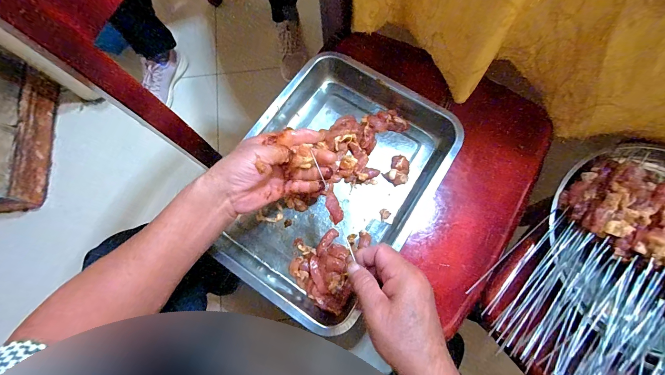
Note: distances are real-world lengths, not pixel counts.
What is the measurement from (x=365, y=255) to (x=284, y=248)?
0.154 metres

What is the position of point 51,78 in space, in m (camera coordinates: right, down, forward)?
(-0.929, -0.358, 0.953)

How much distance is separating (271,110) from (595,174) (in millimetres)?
470

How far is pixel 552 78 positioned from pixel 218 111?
2.933 ft

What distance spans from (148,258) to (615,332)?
0.542 meters

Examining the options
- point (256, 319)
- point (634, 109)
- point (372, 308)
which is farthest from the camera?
point (256, 319)

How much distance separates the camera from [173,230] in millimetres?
295

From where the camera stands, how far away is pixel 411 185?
42.8 cm

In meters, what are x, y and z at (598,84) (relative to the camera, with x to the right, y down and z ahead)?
(0.350, -0.136, 0.379)

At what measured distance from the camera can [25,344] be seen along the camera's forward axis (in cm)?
24.7

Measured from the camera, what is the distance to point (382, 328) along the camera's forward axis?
24.0 centimetres

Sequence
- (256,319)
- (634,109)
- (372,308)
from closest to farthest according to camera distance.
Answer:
(372,308), (634,109), (256,319)

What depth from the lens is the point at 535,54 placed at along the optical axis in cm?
43.0

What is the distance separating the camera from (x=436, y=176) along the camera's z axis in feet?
1.296

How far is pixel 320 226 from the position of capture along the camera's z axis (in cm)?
40.9

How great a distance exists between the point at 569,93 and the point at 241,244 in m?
0.521

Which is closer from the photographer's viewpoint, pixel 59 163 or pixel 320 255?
pixel 320 255

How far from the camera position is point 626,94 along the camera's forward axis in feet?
1.192

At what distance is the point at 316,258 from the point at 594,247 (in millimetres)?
366

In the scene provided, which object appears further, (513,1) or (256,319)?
(256,319)

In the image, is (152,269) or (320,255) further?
(320,255)

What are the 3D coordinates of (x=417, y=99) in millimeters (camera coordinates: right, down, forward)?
(124, -129, 424)

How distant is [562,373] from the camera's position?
34.0cm
